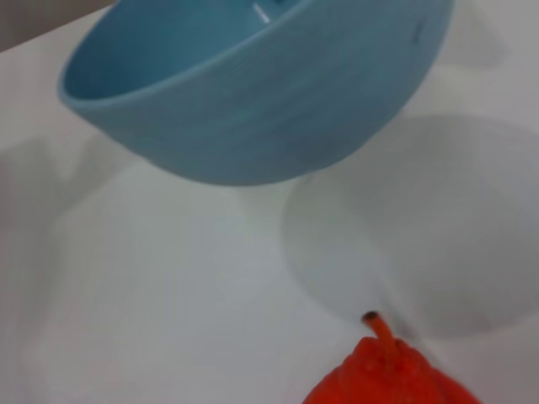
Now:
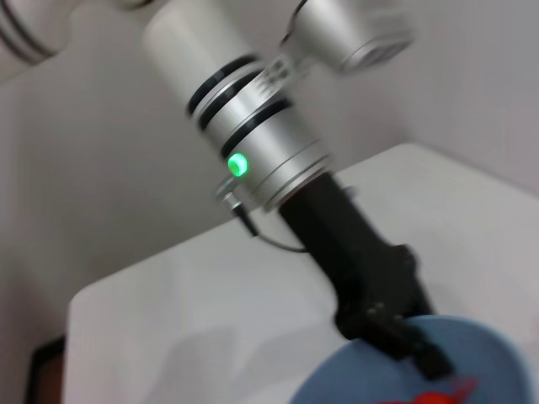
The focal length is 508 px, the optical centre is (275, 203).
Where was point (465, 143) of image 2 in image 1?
out of view
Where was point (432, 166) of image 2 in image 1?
out of view
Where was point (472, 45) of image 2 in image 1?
out of view
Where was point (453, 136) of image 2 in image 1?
out of view
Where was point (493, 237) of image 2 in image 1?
out of view
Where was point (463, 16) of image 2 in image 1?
out of view
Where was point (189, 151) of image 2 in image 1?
out of view
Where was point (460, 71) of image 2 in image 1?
out of view
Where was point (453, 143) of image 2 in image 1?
out of view
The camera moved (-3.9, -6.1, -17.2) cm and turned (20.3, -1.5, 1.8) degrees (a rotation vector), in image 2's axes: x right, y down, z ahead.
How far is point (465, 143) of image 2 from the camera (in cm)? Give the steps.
Match in image 1: out of view, so can't triangulate
Estimated depth: about 72.1 cm
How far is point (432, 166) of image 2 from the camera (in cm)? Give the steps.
Match in image 1: out of view, so can't triangulate
Estimated depth: about 74.8 cm
